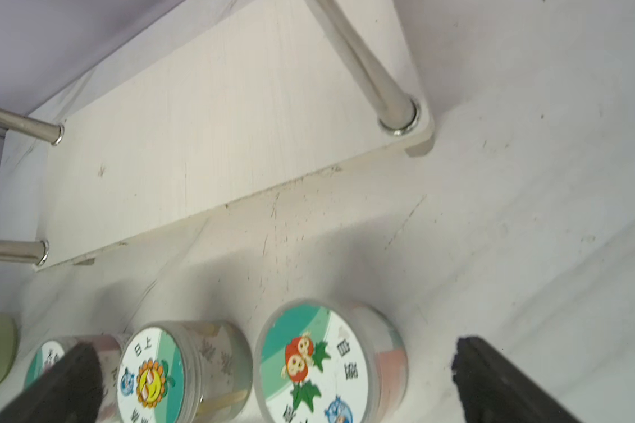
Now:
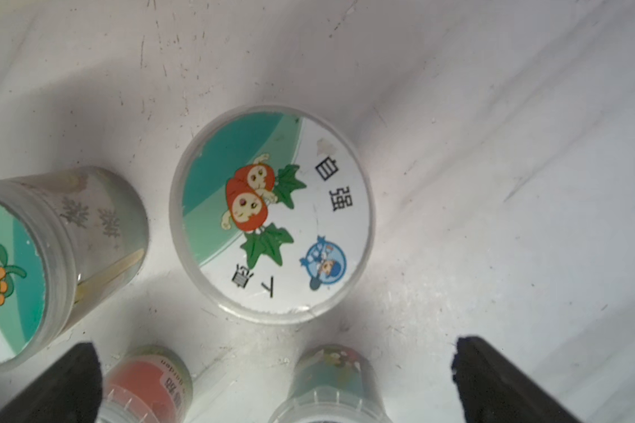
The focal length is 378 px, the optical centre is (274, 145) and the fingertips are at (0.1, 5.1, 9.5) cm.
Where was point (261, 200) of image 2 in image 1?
[304, 362]
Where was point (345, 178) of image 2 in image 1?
[353, 356]
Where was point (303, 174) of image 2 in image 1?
[329, 349]
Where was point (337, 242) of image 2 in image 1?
[347, 402]
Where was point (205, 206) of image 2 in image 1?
[273, 359]
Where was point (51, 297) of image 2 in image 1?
[184, 403]
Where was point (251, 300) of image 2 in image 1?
out of view
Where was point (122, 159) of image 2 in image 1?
[243, 318]
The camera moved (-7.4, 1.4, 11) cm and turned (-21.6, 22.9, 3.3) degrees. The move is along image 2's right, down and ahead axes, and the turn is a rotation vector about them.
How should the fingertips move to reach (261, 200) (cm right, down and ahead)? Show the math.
In image 1: (304, 362)
Lens distortion: small
Without the rotation = (304, 362) rotated by (21.6, -22.9, -3.3) degrees = (161, 206)
Disparity in x = 161 - 261 = -100 px
Pixels from centre = 161 - 274 = -113 px
Depth = (focal length * move right - pixels from centre * move ahead) / disparity = (378 * (-7.4) - (-113) * 11) / (-100) = (-2797.2 - (-1243)) / (-100) = -1554.2 / (-100) = 15.5 cm
Right of the camera ≈ -0.5 cm
Down from the camera ≈ 2.1 cm
From the fingertips = (right, down, depth) - fingertips = (-0.5, 2.1, 15.5) - (0.1, 5.1, 9.5) = (-0.6, -3.0, 6.0) cm
Would the fingertips close on that exact spot? no
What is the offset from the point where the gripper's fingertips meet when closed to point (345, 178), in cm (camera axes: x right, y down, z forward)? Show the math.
In image 1: (353, 356)
Lens distortion: small
Without the rotation = (353, 356) rotated by (21.6, -22.9, -3.3) degrees = (205, 193)
Disparity in x = 205 - 345 = -140 px
Pixels from centre = 205 - 274 = -69 px
Depth = (focal length * move right - pixels from centre * move ahead) / disparity = (378 * (-7.4) - (-69) * 11) / (-140) = (-2797.2 - (-759)) / (-140) = -2038.2 / (-140) = 14.6 cm
Right of the camera = (x - centre x) * depth / focal length = (345 - 274) * 14.6 / 378 = 2.7 cm
Down from the camera = (y - centre y) * depth / focal length = (178 - 145) * 14.6 / 378 = 1.3 cm
From the fingertips = (right, down, depth) - fingertips = (2.7, 1.3, 14.6) - (0.1, 5.1, 9.5) = (2.6, -3.8, 5.1) cm
Would the fingertips close on that exact spot? no
